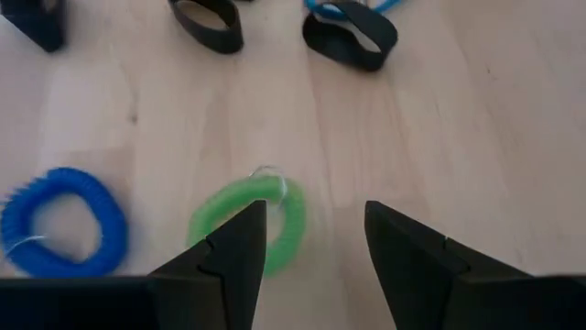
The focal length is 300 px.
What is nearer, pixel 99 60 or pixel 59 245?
pixel 59 245

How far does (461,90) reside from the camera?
0.546ft

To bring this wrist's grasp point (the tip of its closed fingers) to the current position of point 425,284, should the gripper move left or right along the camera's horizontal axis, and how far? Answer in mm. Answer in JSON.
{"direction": "right", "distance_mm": 20}

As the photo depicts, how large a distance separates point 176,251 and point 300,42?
0.13 m

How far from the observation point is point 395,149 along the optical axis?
0.15m

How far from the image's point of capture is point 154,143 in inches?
5.93

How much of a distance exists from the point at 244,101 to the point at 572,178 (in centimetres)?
17.5

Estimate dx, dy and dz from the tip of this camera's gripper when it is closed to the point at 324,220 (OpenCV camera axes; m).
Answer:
(0.005, 0.008, 0.031)

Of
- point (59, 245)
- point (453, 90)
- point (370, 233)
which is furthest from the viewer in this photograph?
point (453, 90)

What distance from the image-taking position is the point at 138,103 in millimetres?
158

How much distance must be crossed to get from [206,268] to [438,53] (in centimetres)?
17.7

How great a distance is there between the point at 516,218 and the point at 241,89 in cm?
15.4

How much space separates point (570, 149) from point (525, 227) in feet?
0.18

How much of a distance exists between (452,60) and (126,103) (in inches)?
7.29

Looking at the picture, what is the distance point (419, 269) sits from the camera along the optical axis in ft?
0.23

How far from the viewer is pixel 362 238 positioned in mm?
138

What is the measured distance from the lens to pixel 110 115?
0.509ft

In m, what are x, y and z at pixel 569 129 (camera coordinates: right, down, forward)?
(0.151, -0.018, 0.160)

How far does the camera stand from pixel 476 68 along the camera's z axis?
0.17 m

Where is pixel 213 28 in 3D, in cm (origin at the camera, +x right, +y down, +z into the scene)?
(-4.1, -7.1, 15.7)

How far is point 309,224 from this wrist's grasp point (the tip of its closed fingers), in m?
0.03

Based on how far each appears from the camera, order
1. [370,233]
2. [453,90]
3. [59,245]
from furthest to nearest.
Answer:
1. [453,90]
2. [59,245]
3. [370,233]

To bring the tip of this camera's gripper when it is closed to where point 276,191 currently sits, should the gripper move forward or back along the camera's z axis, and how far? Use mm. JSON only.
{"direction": "forward", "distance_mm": 34}

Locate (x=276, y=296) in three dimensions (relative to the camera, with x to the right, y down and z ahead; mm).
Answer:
(-7, 58, 129)

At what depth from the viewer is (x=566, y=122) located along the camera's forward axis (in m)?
0.16

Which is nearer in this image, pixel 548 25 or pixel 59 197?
pixel 59 197
